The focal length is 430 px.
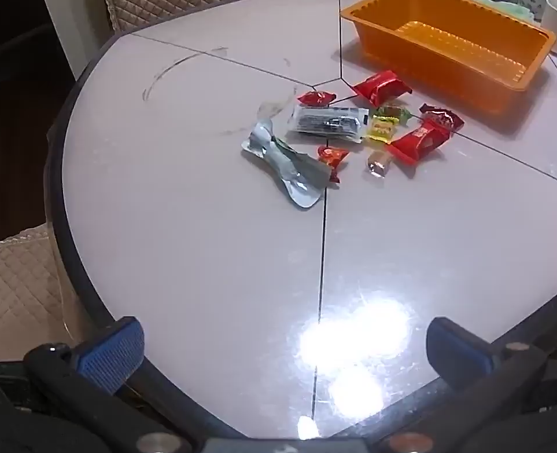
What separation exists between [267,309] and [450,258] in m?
0.175

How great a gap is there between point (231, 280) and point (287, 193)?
11.3cm

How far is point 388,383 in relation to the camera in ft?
1.041

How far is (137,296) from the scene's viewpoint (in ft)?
1.255

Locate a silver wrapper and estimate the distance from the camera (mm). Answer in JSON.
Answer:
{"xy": [289, 168], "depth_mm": 435}

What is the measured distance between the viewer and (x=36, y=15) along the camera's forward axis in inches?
90.90

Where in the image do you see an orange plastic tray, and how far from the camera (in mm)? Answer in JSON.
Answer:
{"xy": [447, 41], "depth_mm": 610}

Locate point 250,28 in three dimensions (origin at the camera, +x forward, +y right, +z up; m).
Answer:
(0.670, -0.049, 0.332)

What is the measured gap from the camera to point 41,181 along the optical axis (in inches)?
61.99

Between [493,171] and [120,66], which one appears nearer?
[493,171]

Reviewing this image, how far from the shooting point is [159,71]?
611 mm

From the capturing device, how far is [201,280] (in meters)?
0.388

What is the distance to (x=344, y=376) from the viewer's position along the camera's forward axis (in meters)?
0.325

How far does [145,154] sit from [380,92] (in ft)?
0.964

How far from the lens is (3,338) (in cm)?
71.5

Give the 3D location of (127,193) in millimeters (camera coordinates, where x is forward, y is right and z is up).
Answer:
(462, -169, 37)

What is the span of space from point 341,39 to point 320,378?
1.690ft

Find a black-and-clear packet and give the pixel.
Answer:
[327,120]

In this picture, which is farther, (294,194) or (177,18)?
(177,18)

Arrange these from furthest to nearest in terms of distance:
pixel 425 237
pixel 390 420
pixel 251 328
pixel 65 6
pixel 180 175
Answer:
pixel 65 6 > pixel 180 175 > pixel 425 237 > pixel 251 328 > pixel 390 420
